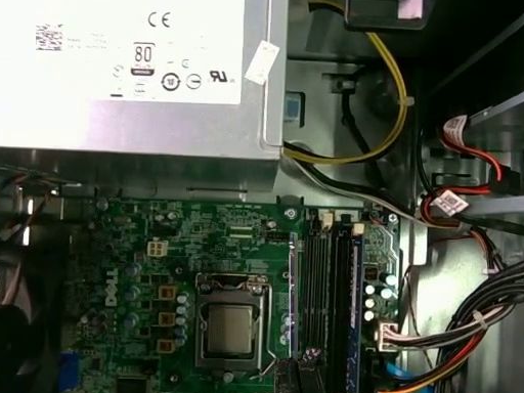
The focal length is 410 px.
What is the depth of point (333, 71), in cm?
30.1
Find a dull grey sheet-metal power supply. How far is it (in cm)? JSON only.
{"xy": [146, 68], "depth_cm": 14.5}
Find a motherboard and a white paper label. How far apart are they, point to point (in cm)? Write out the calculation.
Motherboard: at (189, 293), depth ≈ 28.4 cm
White paper label: at (137, 42), depth ≈ 14.5 cm
Offset in the image plane ≈ 11.7 cm
Depth offset = 28.4 - 14.5 = 13.9 cm
Distance = √(offset in the image plane² + depth offset²) = √(11.7² + 13.9²) = 18.2 cm
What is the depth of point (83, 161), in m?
0.172
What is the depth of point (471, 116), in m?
0.230
